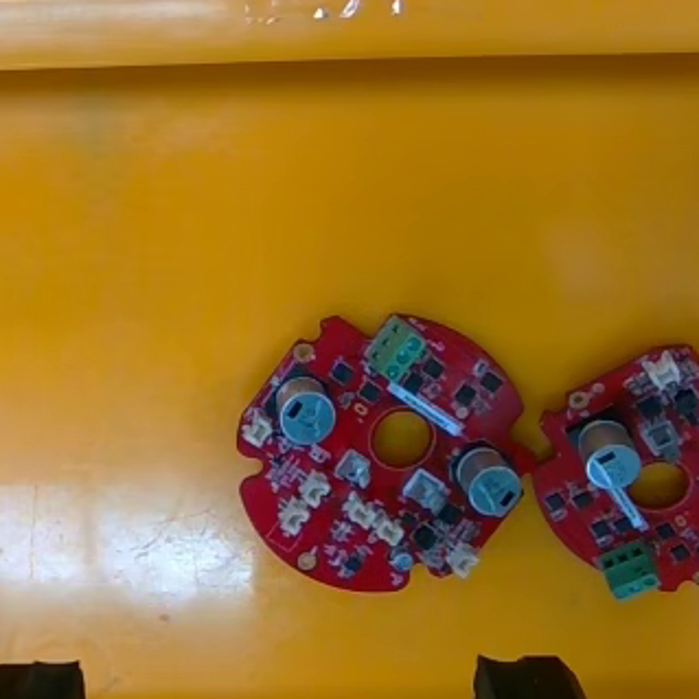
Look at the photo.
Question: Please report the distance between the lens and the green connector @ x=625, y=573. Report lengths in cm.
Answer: 28.4 cm

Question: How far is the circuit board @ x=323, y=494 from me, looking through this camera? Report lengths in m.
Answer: 0.268 m

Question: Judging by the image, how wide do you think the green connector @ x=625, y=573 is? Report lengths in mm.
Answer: 15 mm

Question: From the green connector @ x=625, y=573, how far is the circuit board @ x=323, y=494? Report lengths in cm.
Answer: 10.7 cm

